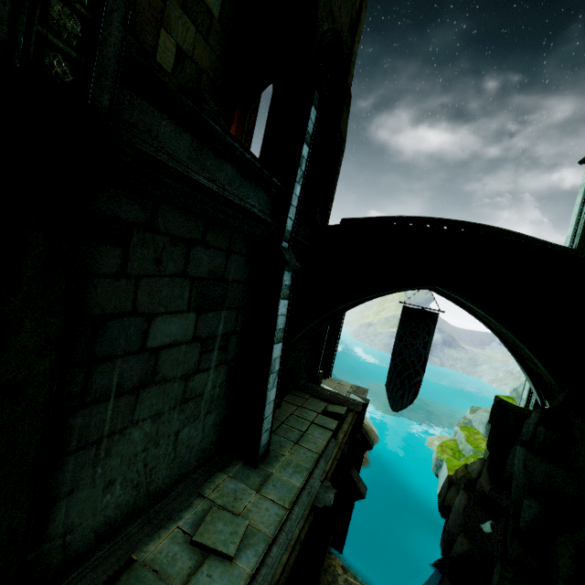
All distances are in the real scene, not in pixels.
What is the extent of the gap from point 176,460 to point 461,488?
1396 centimetres

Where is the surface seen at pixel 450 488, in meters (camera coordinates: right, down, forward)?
(8.08, 10.04, 14.98)

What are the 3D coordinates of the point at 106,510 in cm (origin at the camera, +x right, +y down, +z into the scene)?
(-287, 336, 451)

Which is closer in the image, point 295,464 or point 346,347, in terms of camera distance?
point 295,464

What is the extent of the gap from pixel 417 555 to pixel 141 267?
58.3ft

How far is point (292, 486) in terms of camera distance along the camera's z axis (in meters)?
6.90

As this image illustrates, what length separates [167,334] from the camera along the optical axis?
4.87 m

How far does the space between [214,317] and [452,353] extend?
209ft

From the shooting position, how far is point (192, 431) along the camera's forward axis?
616 centimetres

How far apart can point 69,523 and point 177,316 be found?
122 inches

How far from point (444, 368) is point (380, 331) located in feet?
45.8

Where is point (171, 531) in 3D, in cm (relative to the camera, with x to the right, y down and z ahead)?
(-215, 424, 519)

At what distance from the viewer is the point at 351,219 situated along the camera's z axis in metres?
14.2

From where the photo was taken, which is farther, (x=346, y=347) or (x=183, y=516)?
(x=346, y=347)

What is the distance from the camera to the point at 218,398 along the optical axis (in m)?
6.80

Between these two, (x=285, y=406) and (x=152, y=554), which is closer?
(x=152, y=554)

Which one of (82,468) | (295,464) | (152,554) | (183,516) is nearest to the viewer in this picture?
(82,468)

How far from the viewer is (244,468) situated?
7.22 meters

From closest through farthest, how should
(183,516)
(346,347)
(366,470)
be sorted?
1. (183,516)
2. (366,470)
3. (346,347)

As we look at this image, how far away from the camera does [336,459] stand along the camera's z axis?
8641 millimetres

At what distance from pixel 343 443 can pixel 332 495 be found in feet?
8.80

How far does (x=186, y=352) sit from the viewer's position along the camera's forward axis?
5.40 meters

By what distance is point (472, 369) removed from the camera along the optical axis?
5388 cm
